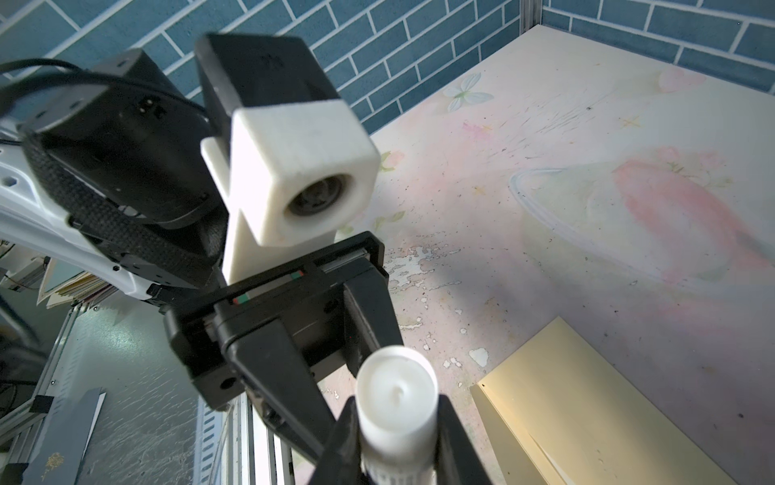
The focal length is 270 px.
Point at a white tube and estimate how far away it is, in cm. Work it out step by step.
Position in the image: (396, 386)
Edge pixels: (357, 415), (436, 415)
Apparent size = 436 − 357 = 79 px
Actual size ≈ 2.0 cm
Distance from the camera = focal length × actual size ÷ apparent size = 270 × 2.0 ÷ 79 = 6.8 cm
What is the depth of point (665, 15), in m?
0.415
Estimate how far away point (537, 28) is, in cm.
58.1
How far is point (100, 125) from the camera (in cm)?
11.0
